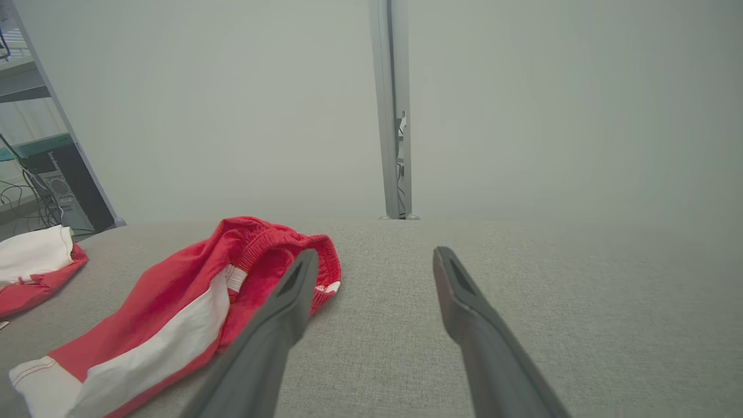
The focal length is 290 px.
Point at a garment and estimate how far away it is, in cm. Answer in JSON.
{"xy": [199, 294], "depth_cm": 21.9}
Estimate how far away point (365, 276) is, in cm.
32.0
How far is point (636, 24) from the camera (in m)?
0.490
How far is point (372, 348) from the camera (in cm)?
23.4
